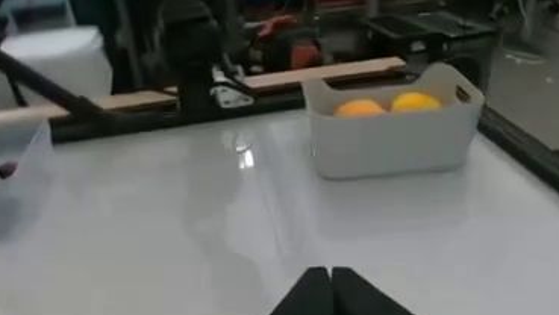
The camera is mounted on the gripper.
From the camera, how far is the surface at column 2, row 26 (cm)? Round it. Approx. 251 cm.
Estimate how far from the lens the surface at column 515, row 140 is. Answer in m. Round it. Approx. 0.58 m.
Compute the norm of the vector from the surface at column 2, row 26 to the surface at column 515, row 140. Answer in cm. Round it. Approx. 262 cm.
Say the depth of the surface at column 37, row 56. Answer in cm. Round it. Approx. 221 cm.
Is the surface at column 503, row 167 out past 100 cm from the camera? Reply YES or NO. NO.
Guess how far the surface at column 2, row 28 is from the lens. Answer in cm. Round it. Approx. 251 cm.
